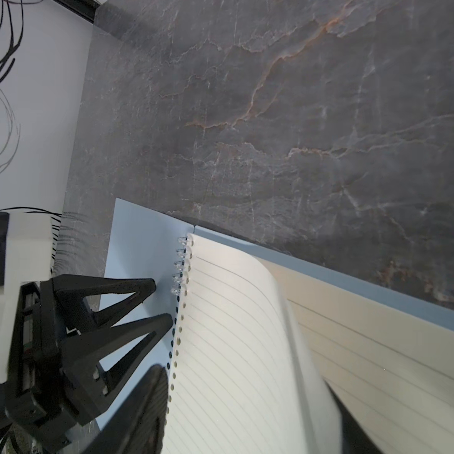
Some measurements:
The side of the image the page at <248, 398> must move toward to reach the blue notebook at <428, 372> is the right.
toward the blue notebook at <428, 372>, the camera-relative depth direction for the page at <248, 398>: closer
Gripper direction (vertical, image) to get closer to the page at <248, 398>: down.
